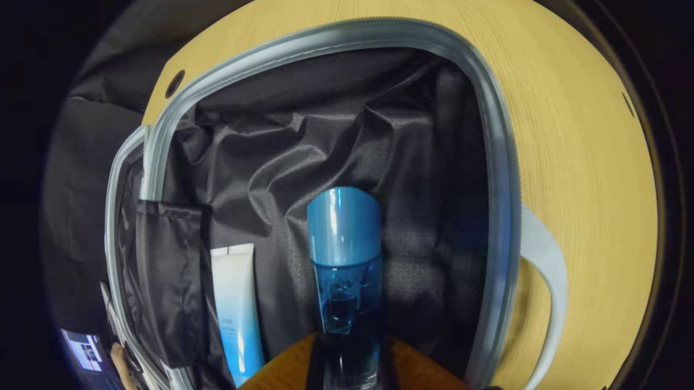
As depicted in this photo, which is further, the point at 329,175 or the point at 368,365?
the point at 329,175

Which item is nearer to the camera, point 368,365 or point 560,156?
point 368,365

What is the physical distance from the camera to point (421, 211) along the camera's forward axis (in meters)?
0.134

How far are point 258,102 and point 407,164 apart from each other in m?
0.110

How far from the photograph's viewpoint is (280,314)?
0.164 m

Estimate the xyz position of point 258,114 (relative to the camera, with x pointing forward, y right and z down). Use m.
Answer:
(0.177, -0.064, -0.069)

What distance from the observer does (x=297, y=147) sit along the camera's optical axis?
171 millimetres

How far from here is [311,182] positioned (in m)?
0.164

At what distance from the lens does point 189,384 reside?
143 millimetres

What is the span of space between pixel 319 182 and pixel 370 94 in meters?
0.069

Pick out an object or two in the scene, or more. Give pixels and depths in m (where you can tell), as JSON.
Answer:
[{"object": "clear blue bottle", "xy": [344, 273]}, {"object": "tube", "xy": [235, 309], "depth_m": 0.167}]

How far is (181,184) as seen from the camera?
0.190 meters

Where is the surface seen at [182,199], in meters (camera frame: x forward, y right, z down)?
(0.188, -0.139, 0.000)

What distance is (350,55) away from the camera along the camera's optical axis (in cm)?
11.5

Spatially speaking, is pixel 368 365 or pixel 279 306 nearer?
pixel 368 365

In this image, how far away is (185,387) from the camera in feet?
0.456

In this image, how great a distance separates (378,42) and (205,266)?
217mm

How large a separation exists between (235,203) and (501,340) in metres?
0.196
